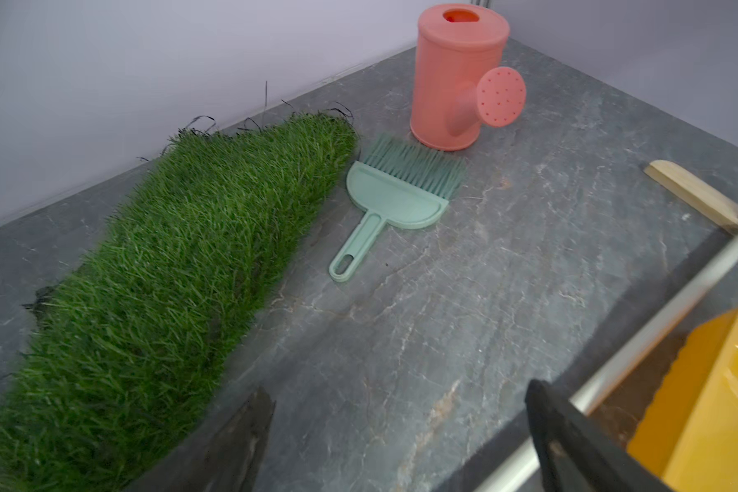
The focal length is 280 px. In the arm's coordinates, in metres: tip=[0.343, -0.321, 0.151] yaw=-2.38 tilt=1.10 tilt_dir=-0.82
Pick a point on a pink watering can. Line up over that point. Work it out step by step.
Pink watering can: at (461, 78)
Going straight down, the gripper lands at: (389, 429)
Error right in the image: about 0.070 m
Error up in the image: about 0.275 m
Image right, in the arm's axes = (cos(yaw), sin(yaw)) = (cos(-2.38), sin(-2.38)) = (-0.724, -0.690)
Image up, in the arm's axes = (-sin(yaw), cos(yaw)) = (0.690, -0.724)
Move = error right * image right + error up * image up = 0.070 * (-0.724, -0.690) + 0.275 * (0.690, -0.724) = (0.139, -0.247) m
New position = tip + move = (0.343, -0.321) + (0.139, -0.247) = (0.482, -0.568) m
Length of the move = sqrt(0.139^2 + (-0.247)^2) = 0.283 m
Lined up before moving (within 0.02 m)? 0.283 >= 0.02, so no
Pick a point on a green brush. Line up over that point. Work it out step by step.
Green brush: at (396, 193)
Going straight down, the gripper lands at: (389, 429)
Error right in the image: about 0.006 m
Error up in the image: about 0.207 m
Image right, in the arm's axes = (cos(yaw), sin(yaw)) = (cos(-2.38), sin(-2.38)) = (-0.724, -0.690)
Image up, in the arm's axes = (-sin(yaw), cos(yaw)) = (0.690, -0.724)
Move = error right * image right + error up * image up = 0.006 * (-0.724, -0.690) + 0.207 * (0.690, -0.724) = (0.138, -0.154) m
New position = tip + move = (0.343, -0.321) + (0.138, -0.154) = (0.481, -0.475) m
Length of the move = sqrt(0.138^2 + (-0.154)^2) = 0.207 m
Lined up before moving (within 0.02 m)? 0.207 >= 0.02, so no
